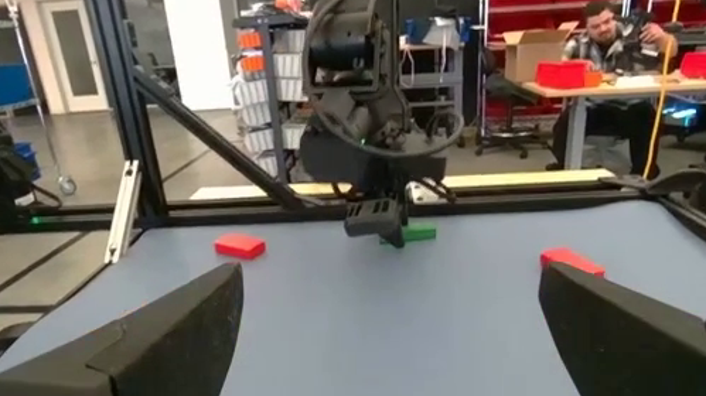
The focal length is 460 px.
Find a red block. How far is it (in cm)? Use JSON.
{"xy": [239, 246], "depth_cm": 55.6}
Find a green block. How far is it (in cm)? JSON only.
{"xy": [419, 232], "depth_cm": 57.5}
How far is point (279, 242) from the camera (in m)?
0.594
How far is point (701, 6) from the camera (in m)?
3.420
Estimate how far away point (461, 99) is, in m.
3.832
